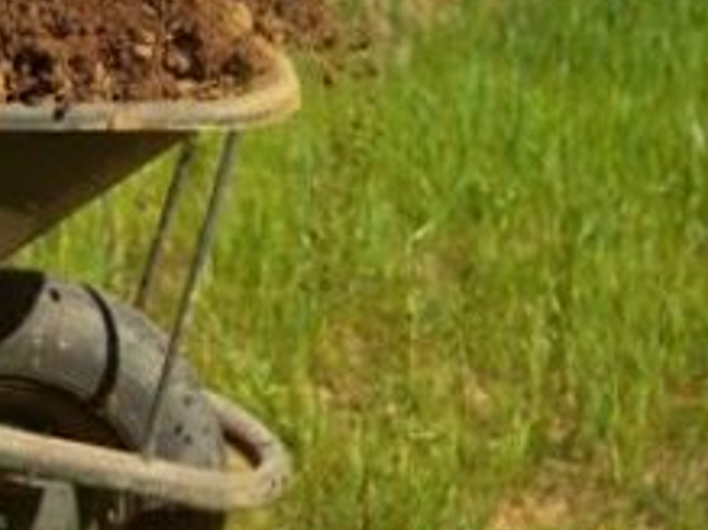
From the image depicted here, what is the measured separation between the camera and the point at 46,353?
2.84 meters

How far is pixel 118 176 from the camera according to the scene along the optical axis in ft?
8.56

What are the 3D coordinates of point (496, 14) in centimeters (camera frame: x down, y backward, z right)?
(-53, -528, 30)

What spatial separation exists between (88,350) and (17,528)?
27 centimetres

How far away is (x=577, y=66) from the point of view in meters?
5.04

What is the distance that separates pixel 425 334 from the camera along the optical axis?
3932 millimetres

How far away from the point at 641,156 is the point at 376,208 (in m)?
0.59

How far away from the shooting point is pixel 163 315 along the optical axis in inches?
161

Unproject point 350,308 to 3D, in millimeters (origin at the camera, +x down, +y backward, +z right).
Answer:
(70, -4000, -6)

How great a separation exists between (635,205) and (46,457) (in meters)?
1.85

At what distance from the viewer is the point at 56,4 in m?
2.65

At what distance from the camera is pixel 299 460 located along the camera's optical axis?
11.4 feet

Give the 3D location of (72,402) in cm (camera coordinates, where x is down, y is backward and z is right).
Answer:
(16, -287, -33)

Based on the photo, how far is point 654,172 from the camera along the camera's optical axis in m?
4.49

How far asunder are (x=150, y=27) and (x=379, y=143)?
193 centimetres

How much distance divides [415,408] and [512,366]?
21 centimetres

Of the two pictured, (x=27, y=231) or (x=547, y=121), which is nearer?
(x=27, y=231)

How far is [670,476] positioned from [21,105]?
1391 millimetres

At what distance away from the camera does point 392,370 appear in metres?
3.83
